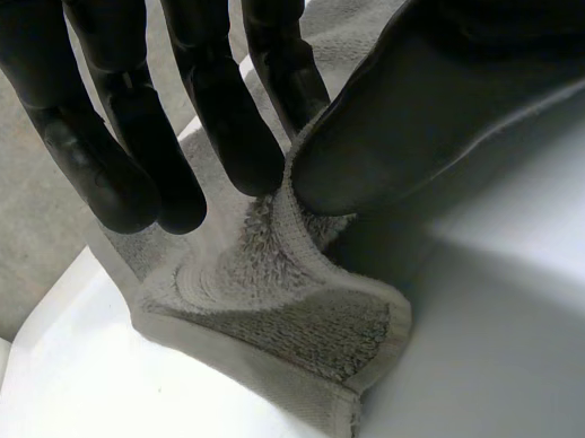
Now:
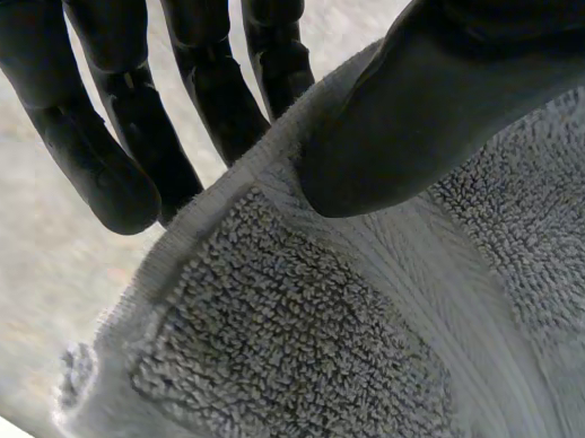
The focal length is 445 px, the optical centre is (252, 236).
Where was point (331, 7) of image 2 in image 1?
out of view
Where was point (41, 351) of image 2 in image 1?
out of view
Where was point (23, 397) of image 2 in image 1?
out of view
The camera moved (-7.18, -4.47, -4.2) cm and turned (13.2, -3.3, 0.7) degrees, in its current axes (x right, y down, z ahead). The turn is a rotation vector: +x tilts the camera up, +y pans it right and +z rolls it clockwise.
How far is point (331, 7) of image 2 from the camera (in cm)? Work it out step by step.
In image 1: out of view, so can't triangulate
Depth ≈ 75.1 cm
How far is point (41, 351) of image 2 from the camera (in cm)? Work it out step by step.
In image 1: out of view, so can't triangulate
Depth ≈ 63.4 cm
